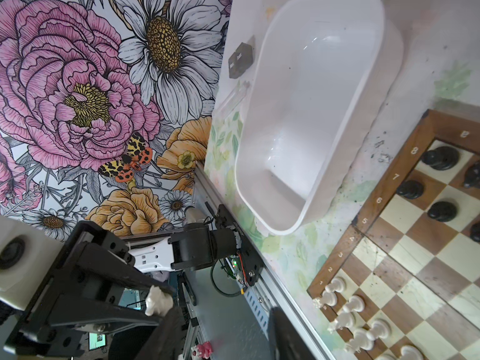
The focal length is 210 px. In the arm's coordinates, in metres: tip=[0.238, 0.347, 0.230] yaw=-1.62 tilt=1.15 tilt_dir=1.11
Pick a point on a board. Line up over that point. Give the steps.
Board: pixel (446, 287)
Going straight down, the gripper lands at: (425, 250)
Gap right in the image ≈ 0.014 m
Gap up in the image ≈ -0.025 m
Image right, in the arm's axes = (cos(yaw), sin(yaw)) = (cos(-1.62), sin(-1.62)) = (-0.049, -0.999)
Image up, in the arm's axes = (-sin(yaw), cos(yaw)) = (0.999, -0.049)
Move = gap right · image right + gap up · image up = 0.014 · (-0.049, -0.999) + (-0.025) · (0.999, -0.049) = (-0.026, -0.013) m
Target = tip + move = (0.238, 0.347) + (-0.026, -0.013) = (0.212, 0.334) m
Distance to move = √((-0.026)² + (-0.013)²) = 0.029 m
Lined up before the move (within 0.02 m)? 0.029 ≥ 0.02, so no
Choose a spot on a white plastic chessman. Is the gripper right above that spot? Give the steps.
White plastic chessman: pixel (412, 359)
Going straight down, the gripper lands at: (425, 250)
Gap right in the image ≈ 0.000 m
Gap up in the image ≈ -0.096 m
Image right, in the arm's axes = (cos(yaw), sin(yaw)) = (cos(-1.62), sin(-1.62)) = (-0.049, -0.999)
Image up, in the arm's axes = (-sin(yaw), cos(yaw)) = (0.999, -0.049)
Move = gap right · image right + gap up · image up = 0.000 · (-0.049, -0.999) + (-0.096) · (0.999, -0.049) = (-0.096, 0.005) m
Target = tip + move = (0.238, 0.347) + (-0.096, 0.005) = (0.142, 0.352) m
Distance to move = √((-0.096)² + 0.005²) = 0.096 m
Lined up (within 0.02 m)? 0.096 ≥ 0.02, so no
